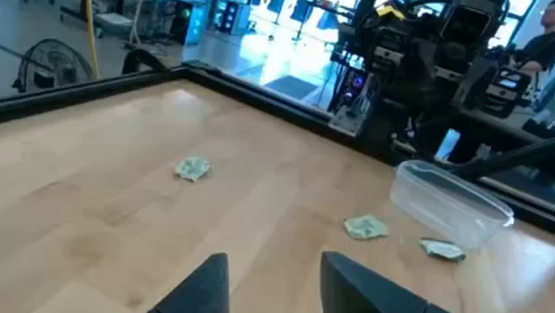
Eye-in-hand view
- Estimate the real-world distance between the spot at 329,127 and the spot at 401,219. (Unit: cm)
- about 25.7 centimetres
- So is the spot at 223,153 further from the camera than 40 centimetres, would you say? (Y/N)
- Y
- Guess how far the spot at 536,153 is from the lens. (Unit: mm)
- about 698 millimetres
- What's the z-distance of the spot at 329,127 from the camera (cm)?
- about 76.2 centimetres
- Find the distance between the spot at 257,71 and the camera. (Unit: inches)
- about 139.7 inches
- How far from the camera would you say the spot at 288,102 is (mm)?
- about 810 millimetres
